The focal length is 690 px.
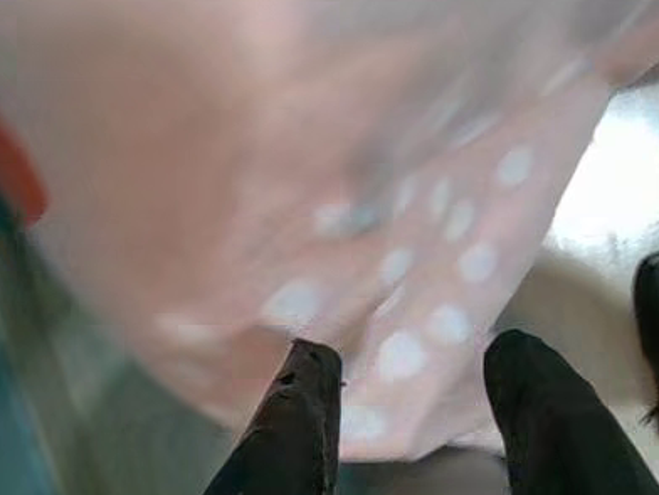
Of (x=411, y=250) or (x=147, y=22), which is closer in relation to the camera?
(x=147, y=22)

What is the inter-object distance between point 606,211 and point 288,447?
597 millimetres

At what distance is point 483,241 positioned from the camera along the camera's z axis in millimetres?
212

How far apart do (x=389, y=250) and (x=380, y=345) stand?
0.05 meters

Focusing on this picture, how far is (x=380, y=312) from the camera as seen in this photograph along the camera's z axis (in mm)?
181

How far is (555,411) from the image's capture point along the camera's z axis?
3.14 inches

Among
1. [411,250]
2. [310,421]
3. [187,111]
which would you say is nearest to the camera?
[310,421]

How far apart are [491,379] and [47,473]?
63.0 centimetres

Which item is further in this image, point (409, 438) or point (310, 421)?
point (409, 438)

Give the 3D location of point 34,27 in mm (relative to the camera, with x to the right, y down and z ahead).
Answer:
(-40, -29, 94)

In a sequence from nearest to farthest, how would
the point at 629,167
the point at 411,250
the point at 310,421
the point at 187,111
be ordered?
the point at 310,421, the point at 187,111, the point at 411,250, the point at 629,167

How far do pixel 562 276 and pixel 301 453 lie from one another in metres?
0.59

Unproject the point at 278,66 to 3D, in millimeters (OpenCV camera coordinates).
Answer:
(-7, -26, 100)

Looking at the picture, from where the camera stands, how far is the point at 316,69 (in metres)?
0.10

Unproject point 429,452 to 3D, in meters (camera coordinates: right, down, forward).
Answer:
(0.032, 0.065, 0.214)

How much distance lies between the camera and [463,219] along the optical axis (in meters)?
0.20

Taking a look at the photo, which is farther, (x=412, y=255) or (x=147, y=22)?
(x=412, y=255)

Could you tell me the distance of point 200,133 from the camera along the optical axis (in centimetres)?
10.6

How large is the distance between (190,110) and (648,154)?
592mm

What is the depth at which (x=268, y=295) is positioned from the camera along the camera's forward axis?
5.38 inches

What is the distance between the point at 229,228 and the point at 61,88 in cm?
3.5

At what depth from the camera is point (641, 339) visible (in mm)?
631

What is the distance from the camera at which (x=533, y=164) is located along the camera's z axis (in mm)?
215
